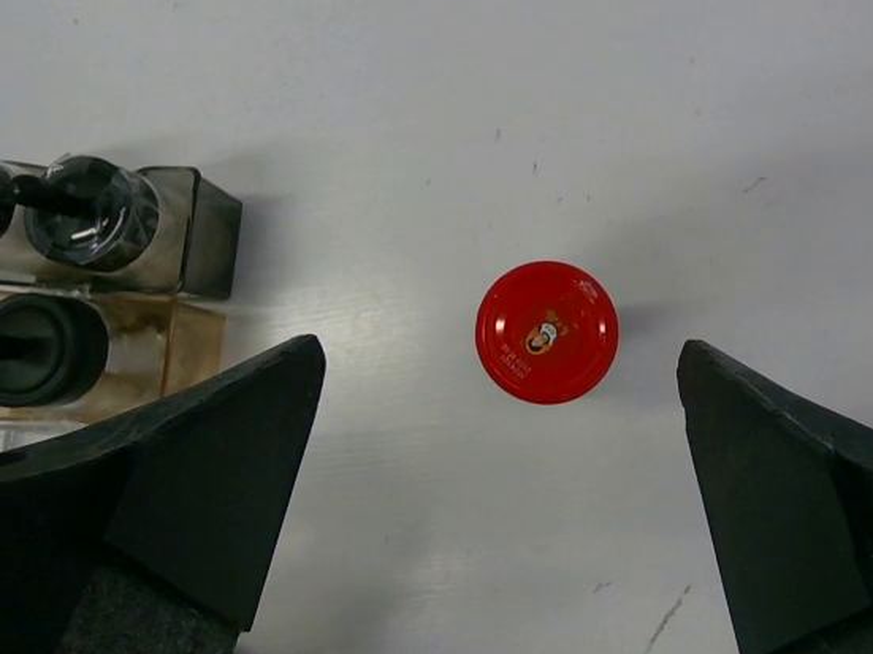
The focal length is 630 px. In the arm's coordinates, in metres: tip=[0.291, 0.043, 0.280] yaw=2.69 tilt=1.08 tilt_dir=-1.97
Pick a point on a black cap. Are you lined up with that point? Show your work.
Black cap: pixel (54, 338)
Where the gripper would land if it went straight down: (539, 376)
Error right in the picture ≈ -0.252 m
Error up in the picture ≈ 0.019 m
Picture right, in the arm's axes = (cos(yaw), sin(yaw)) = (cos(2.69), sin(2.69)) = (-0.900, 0.436)
Picture up, in the arm's axes = (-sin(yaw), cos(yaw)) = (-0.436, -0.900)
Move = error right · picture right + error up · picture up = -0.252 · (-0.900, 0.436) + 0.019 · (-0.436, -0.900) = (0.219, -0.127) m
New position = tip + move = (0.291, 0.043) + (0.219, -0.127) = (0.510, -0.084) m
Length of the move = √(0.219² + (-0.127)²) = 0.253 m
Lined up (within 0.02 m)? 0.253 ≥ 0.02, so no
